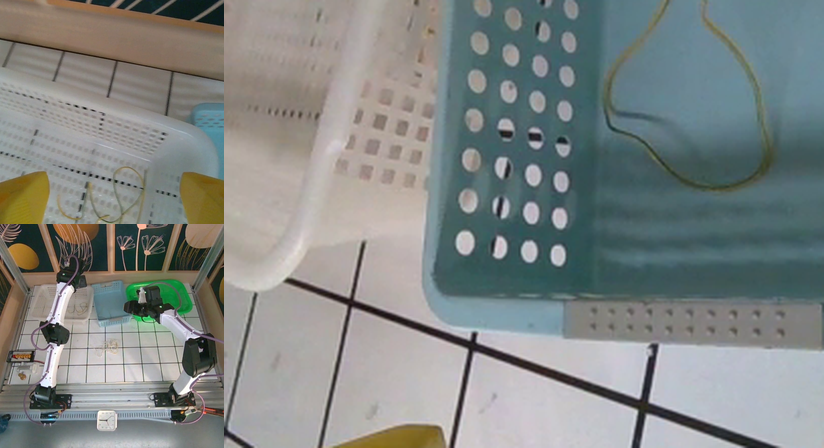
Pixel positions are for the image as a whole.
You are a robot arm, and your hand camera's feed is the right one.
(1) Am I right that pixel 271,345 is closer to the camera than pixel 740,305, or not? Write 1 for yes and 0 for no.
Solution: 0
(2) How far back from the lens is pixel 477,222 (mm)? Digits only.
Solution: 288
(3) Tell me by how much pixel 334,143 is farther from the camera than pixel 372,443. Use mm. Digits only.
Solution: 200
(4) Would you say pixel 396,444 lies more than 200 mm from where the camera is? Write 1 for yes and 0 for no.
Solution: 0
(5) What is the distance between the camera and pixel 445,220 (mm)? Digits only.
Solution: 279
